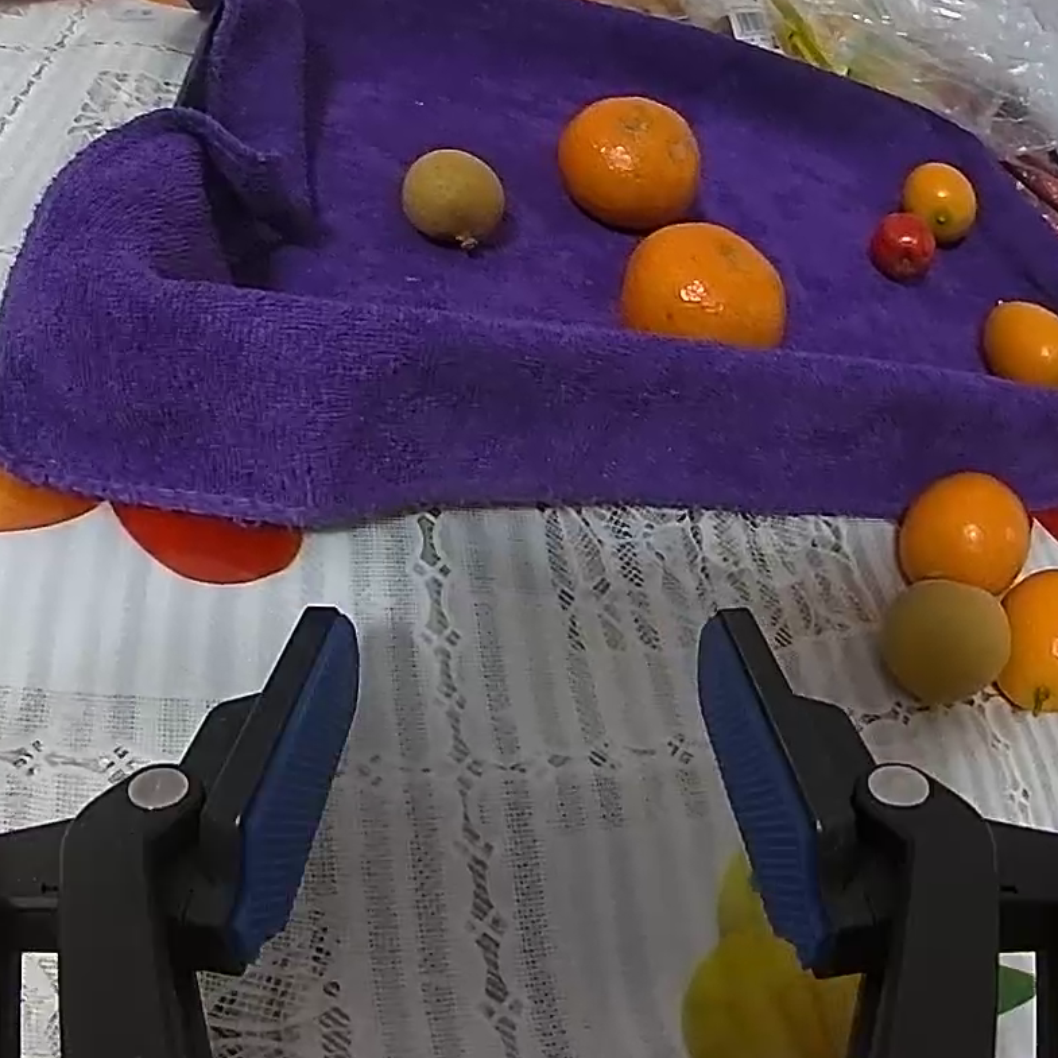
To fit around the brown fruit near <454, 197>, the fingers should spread 0.03 m.
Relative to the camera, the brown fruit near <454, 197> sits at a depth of 0.20 m.
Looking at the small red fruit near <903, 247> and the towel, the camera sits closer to the towel.
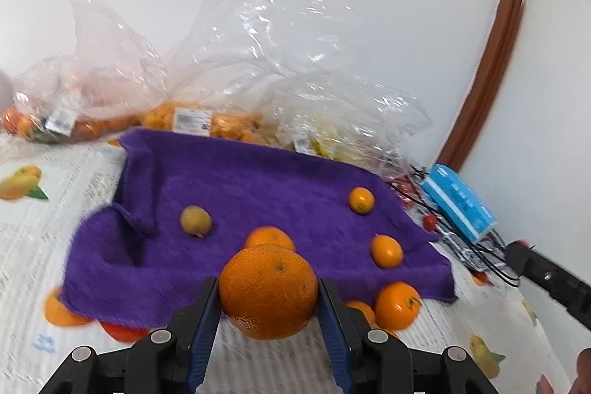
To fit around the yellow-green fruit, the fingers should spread 0.03 m.
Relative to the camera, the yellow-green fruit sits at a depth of 0.22 m.
